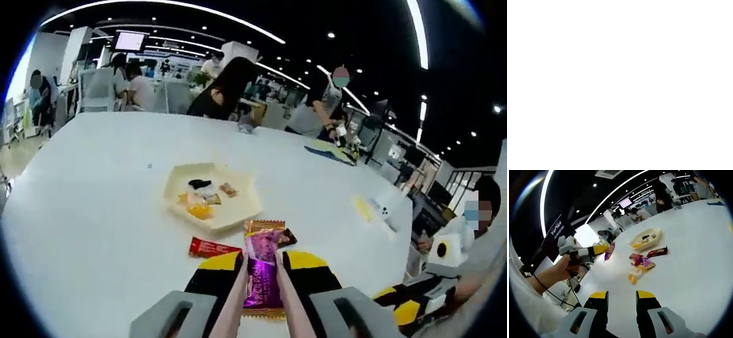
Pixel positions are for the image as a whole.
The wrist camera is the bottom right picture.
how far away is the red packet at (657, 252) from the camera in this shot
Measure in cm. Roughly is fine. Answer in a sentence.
Along the camera's viewing axis, the red packet at (657, 252) is 26 cm out.

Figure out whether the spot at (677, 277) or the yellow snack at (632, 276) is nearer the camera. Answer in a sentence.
Measured from the camera, the closer of the yellow snack at (632, 276) and the spot at (677, 277) is the spot at (677, 277).

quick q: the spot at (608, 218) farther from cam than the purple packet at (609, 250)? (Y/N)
Y

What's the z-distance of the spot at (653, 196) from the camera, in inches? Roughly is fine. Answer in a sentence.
From the viewpoint of this photo, the spot at (653, 196) is 149 in away.

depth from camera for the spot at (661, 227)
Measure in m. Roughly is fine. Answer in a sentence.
The spot at (661, 227) lies at roughly 0.43 m from the camera.

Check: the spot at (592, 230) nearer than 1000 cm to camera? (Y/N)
Y

